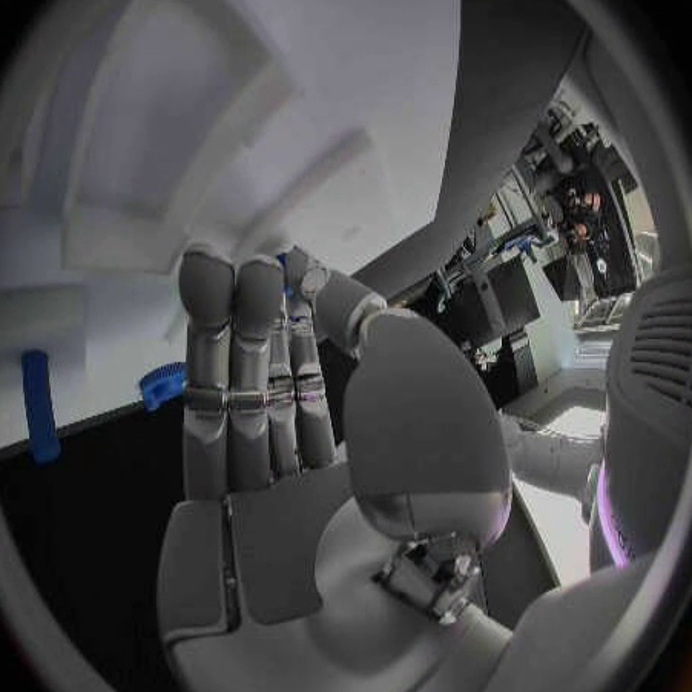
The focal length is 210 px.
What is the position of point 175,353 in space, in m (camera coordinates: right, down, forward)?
(-0.160, 0.006, 0.154)

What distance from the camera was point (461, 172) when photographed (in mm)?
141

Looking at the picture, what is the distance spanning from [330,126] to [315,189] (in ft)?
0.09

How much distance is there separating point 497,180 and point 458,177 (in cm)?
9.8

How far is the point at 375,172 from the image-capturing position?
98 mm

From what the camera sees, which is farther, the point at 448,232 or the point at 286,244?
the point at 448,232

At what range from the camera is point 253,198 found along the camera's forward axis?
74mm

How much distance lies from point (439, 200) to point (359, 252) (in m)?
0.09

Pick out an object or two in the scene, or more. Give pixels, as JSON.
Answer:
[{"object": "blue peg", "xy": [37, 405]}]

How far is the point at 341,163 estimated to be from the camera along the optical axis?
0.268ft

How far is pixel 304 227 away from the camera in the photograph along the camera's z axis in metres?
0.11

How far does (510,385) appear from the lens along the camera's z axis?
2390mm

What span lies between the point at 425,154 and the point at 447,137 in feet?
0.06

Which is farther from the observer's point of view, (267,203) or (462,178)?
(462,178)

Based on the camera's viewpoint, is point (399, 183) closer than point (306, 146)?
No

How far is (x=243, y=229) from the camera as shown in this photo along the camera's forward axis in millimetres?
86

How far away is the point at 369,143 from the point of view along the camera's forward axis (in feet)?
0.26

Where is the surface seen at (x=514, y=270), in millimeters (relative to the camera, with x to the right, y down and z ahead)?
(907, -319, 872)
